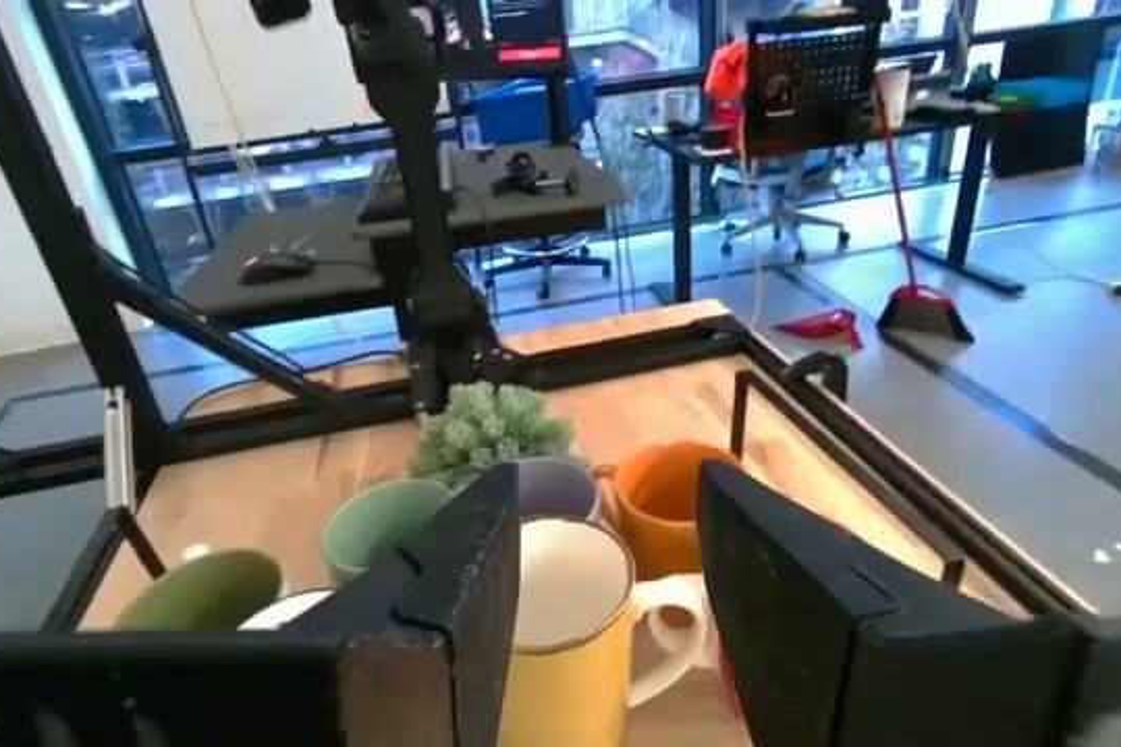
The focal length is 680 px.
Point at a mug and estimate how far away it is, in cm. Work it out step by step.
Position in the image: (391, 511)
Edge pixels: (326, 559), (431, 481)
Apparent size = sqrt((431 - 326)^2 + (559 - 481)^2) = 131 px
Actual size ≈ 8.5 cm
Distance from the camera = focal length * actual size / apparent size = 680 * 8.5 / 131 = 44.1 cm
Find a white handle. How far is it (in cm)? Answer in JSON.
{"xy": [667, 592], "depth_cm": 35.8}
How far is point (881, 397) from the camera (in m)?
2.329
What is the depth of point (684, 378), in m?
0.837
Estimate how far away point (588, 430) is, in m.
0.752
